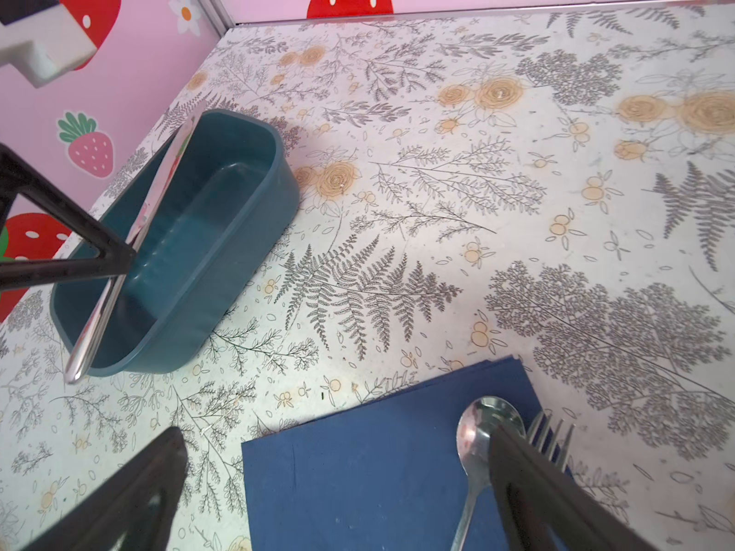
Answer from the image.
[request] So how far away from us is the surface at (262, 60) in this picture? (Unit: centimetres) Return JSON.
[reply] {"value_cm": 45.0}
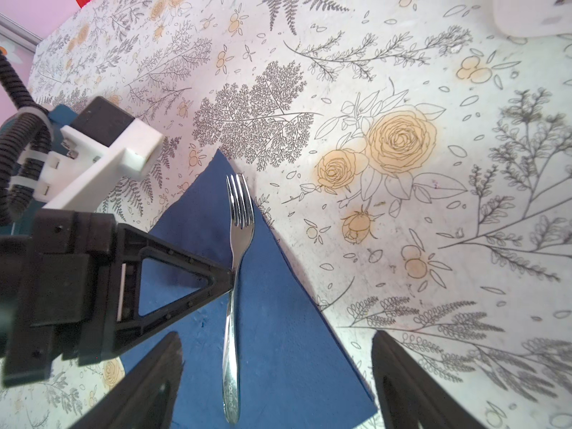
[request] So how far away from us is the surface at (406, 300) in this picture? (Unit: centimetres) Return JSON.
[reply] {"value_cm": 13.7}
